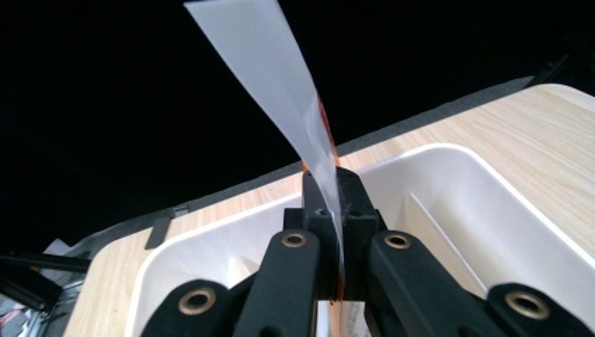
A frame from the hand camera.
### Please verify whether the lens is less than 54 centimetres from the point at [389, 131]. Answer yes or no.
No.

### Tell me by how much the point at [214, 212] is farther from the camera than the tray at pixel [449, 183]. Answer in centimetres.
Approximately 14.5 centimetres.

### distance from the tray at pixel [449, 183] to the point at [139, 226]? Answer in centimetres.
Approximately 129.0 centimetres.

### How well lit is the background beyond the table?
Very dark, almost black

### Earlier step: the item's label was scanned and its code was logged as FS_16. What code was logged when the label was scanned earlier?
FS_16

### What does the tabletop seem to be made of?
Light wood or wood-effect board

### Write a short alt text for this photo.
A black robotic gripper holds a thin, pale, flat item above a white container on a table.

